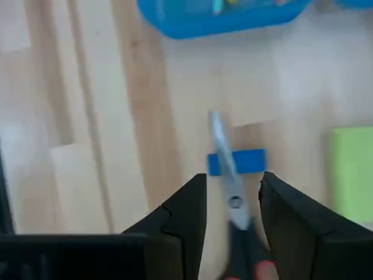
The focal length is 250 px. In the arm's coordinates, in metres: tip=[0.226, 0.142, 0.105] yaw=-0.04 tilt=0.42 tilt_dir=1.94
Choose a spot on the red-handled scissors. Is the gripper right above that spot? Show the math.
Red-handled scissors: at (230, 198)
Spot straight below the gripper: (243, 166)
Error right in the image ≈ -0.012 m
Error up in the image ≈ -0.027 m
Image right, in the arm's axes = (cos(yaw), sin(yaw)) = (cos(-0.04), sin(-0.04)) = (0.999, -0.040)
Image up, in the arm's axes = (-sin(yaw), cos(yaw)) = (0.040, 0.999)
Move = error right * image right + error up * image up = -0.012 * (0.999, -0.040) + (-0.027) * (0.040, 0.999) = (-0.013, -0.026) m
Target = tip + move = (0.226, 0.142) + (-0.013, -0.026) = (0.213, 0.116) m
Distance to move = sqrt((-0.013)^2 + (-0.026)^2) = 0.029 m
Lined up (within 0.02 m)? 0.029 >= 0.02, so no
